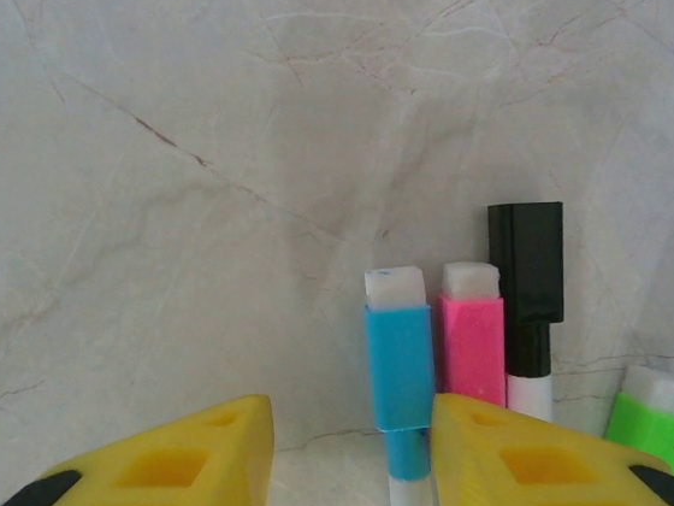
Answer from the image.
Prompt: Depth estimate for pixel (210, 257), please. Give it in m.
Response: 0.101 meters or so.

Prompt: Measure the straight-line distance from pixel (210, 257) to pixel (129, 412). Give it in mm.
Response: Straight line: 38 millimeters.

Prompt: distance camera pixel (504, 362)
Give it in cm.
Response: Close to 9.6 centimeters.

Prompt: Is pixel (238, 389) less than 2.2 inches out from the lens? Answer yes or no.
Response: no

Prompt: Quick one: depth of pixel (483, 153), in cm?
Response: Looks like 10.0 centimeters.

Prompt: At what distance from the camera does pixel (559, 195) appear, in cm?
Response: 10.1 centimeters.

